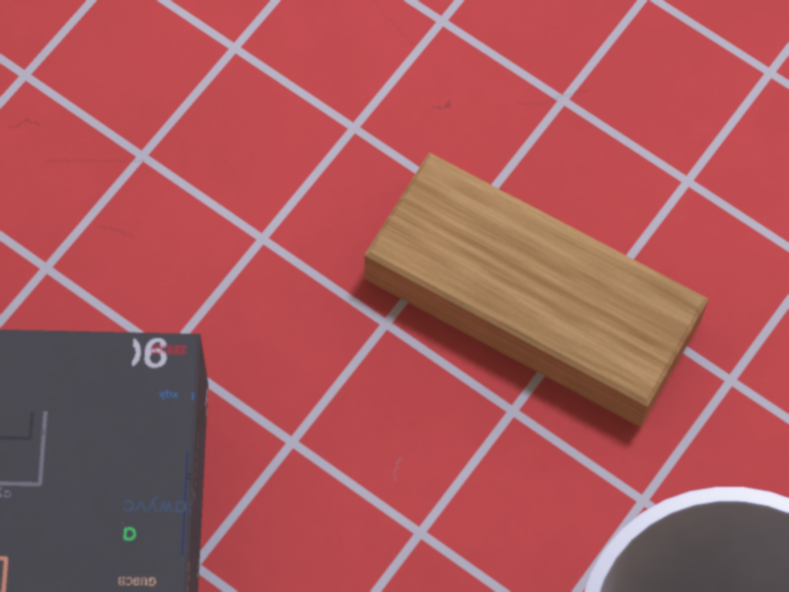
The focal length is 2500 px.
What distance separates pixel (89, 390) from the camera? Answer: 0.610 m
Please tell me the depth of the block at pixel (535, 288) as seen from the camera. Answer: 0.642 m
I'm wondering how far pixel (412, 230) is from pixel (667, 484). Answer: 0.093 m
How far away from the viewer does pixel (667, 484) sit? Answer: 0.642 m
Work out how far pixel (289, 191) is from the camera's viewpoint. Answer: 0.672 m
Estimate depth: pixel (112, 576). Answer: 0.592 m
